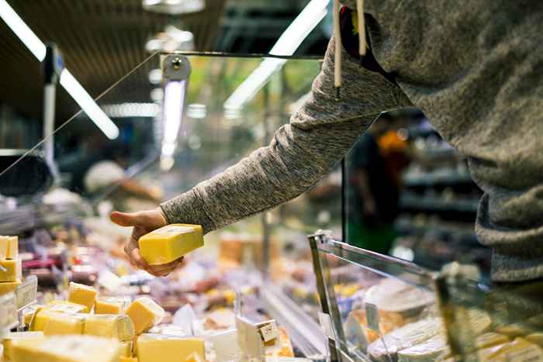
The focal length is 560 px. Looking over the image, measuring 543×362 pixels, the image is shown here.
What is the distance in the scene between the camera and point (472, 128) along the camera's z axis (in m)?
0.99

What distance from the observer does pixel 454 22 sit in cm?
99

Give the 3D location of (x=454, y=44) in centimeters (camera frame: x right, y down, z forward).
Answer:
(32, -24, 99)

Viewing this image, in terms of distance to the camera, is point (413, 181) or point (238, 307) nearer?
point (238, 307)

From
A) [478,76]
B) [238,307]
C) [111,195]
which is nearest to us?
[478,76]

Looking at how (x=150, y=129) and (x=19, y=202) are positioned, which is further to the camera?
(x=150, y=129)

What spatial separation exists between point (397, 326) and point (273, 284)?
181 cm

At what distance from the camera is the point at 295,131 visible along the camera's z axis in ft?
4.38

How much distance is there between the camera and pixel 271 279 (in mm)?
2998

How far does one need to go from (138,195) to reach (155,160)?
0.67m

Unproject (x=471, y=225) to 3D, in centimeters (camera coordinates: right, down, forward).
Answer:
(209, 46, 585)

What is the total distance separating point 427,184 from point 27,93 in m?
5.34

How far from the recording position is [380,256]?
41.3 inches

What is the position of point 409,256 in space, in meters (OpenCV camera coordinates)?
(1.56, 0.86, 6.34)

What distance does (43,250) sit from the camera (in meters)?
1.84

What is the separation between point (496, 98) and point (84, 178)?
11.3 feet

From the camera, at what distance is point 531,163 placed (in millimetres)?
906

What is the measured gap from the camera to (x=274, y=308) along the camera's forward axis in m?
2.41

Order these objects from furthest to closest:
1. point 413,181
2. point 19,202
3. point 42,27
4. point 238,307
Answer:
point 413,181
point 42,27
point 19,202
point 238,307

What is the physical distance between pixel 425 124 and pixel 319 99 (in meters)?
5.74

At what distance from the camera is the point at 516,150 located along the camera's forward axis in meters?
0.92

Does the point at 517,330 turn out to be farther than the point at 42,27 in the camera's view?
No

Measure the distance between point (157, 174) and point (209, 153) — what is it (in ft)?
2.26
